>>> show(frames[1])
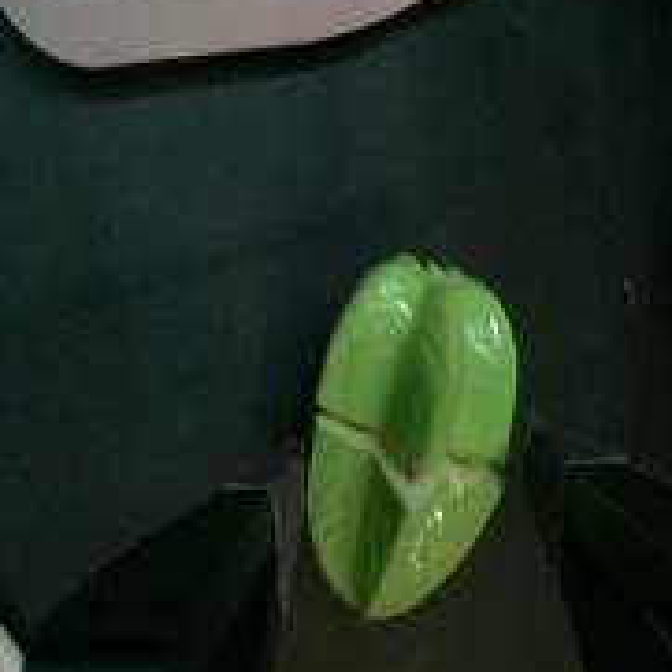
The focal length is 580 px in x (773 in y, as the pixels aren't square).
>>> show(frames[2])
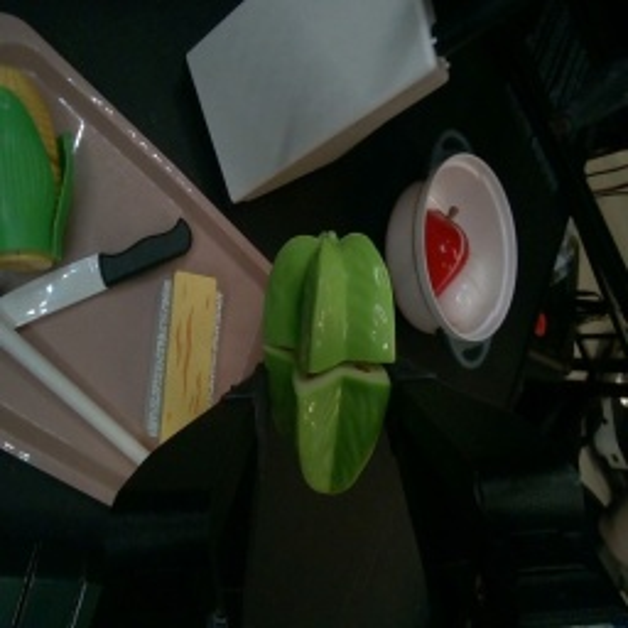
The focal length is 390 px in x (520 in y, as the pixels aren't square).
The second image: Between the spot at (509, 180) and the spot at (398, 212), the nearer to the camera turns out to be the spot at (398, 212).
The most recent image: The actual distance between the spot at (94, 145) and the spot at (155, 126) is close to 3.6 cm.
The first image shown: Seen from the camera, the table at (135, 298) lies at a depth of 14.9 cm.
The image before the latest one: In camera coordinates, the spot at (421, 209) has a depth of 17.3 cm.
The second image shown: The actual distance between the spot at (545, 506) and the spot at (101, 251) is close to 23.4 cm.
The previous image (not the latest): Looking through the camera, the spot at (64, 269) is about 14.3 cm away.
